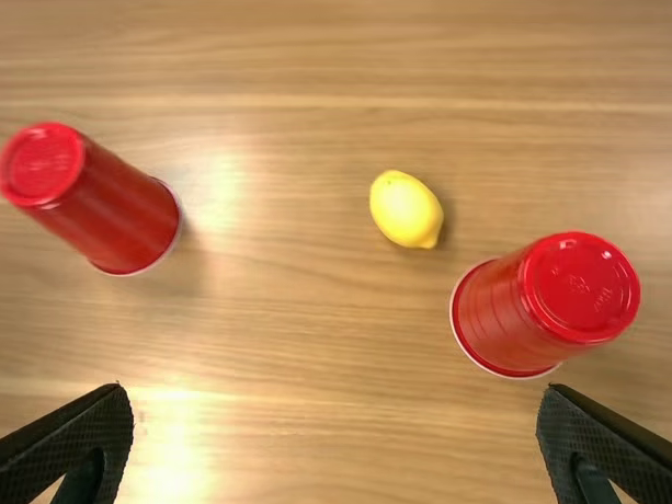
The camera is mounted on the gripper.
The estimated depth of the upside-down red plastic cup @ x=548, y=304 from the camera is nine inches.
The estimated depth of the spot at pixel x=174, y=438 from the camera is thirteen inches.
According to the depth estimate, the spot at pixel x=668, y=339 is thirteen inches from the camera.
